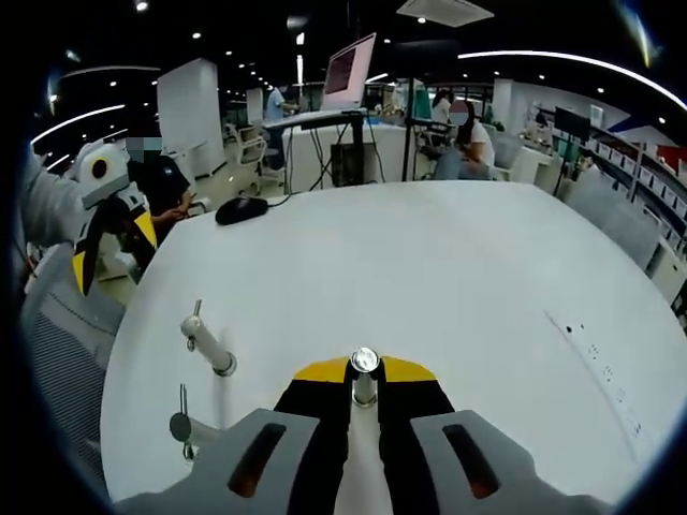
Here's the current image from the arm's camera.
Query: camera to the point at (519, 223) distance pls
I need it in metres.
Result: 0.390
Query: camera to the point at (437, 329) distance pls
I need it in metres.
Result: 0.206
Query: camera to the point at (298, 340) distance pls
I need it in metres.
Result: 0.198
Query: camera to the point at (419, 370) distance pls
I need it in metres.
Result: 0.096
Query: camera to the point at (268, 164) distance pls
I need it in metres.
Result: 2.721
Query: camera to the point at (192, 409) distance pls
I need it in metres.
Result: 0.127
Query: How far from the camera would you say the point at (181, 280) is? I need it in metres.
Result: 0.258
